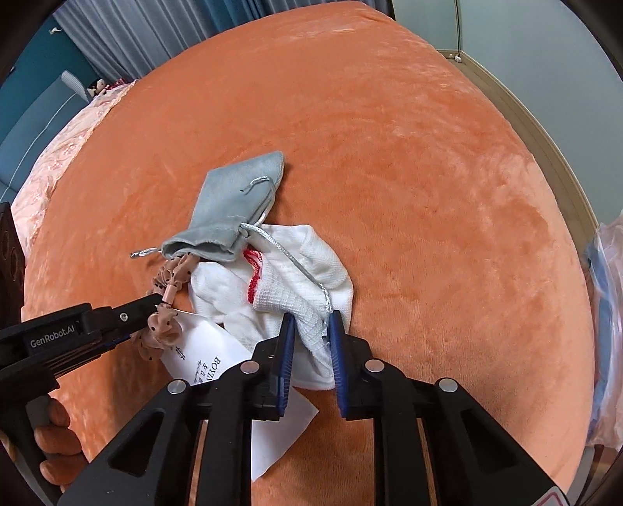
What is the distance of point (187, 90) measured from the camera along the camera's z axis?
1.159 ft

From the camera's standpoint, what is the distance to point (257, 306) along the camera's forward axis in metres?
0.12

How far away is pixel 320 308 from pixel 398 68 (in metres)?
0.29

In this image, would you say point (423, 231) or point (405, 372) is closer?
point (405, 372)

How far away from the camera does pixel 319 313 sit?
0.11 metres

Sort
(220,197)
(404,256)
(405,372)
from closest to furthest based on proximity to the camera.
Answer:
(405,372)
(404,256)
(220,197)

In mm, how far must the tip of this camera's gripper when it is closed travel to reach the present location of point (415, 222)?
84

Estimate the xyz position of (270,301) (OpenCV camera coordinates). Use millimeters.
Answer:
(-20, 19, 113)

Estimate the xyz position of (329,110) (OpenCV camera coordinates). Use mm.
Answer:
(15, -142, 195)

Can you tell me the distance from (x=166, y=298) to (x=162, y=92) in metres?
0.66

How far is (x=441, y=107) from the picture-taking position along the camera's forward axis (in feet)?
0.55

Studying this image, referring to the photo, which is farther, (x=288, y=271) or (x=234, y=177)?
(x=234, y=177)

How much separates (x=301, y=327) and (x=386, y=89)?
0.24 m

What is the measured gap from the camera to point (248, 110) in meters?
0.23

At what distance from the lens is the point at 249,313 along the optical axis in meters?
0.12

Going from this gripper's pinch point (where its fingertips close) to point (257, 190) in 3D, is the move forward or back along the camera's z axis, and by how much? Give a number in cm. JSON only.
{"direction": "forward", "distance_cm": 3.1}

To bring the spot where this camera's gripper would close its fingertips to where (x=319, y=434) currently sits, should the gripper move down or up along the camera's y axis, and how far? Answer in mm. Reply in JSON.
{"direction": "down", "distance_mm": 51}

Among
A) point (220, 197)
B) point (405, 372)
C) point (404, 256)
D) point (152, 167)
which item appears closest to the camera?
point (405, 372)

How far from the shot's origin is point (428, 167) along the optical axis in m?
0.14

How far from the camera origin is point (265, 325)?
0.12 m

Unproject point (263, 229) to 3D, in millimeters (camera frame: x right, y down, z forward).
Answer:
(-29, -19, 137)

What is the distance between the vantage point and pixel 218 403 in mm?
57

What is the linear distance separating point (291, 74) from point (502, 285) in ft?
1.08

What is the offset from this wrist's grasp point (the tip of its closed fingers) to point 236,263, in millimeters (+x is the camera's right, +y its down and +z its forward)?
(-45, -35, 5)

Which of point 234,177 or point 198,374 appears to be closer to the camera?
point 198,374

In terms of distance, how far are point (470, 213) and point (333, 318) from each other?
106 millimetres
